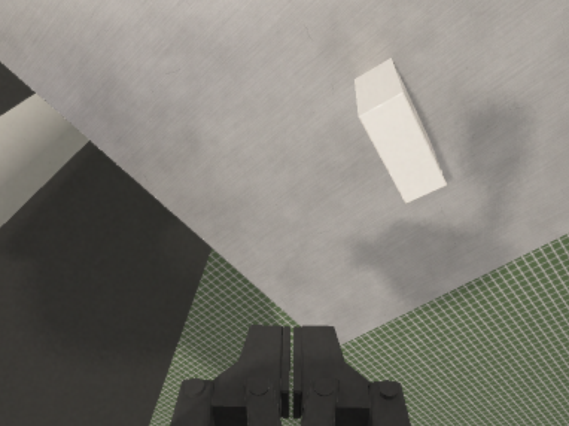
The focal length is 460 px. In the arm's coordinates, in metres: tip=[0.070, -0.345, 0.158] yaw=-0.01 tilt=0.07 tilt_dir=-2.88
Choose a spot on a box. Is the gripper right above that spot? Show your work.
Box: pixel (398, 131)
Spot straight below the gripper: (316, 89)
Gap right in the picture ≈ 0.046 m
Gap up in the picture ≈ 0.000 m
Picture right, in the arm's axes = (cos(yaw), sin(yaw)) = (cos(-0.01), sin(-0.01)) = (1.000, -0.010)
Picture up, in the arm's axes = (-sin(yaw), cos(yaw)) = (0.010, 1.000)
Move = gap right · picture right + gap up · picture up = 0.046 · (1.000, -0.010) + 0.000 · (0.010, 1.000) = (0.046, 0.000) m
Goal = tip + move = (0.070, -0.345) + (0.046, 0.000) = (0.116, -0.345) m
Distance to move = √(0.046² + 0.000²) = 0.046 m
Lined up (within 0.02 m)? 0.046 ≥ 0.02, so no
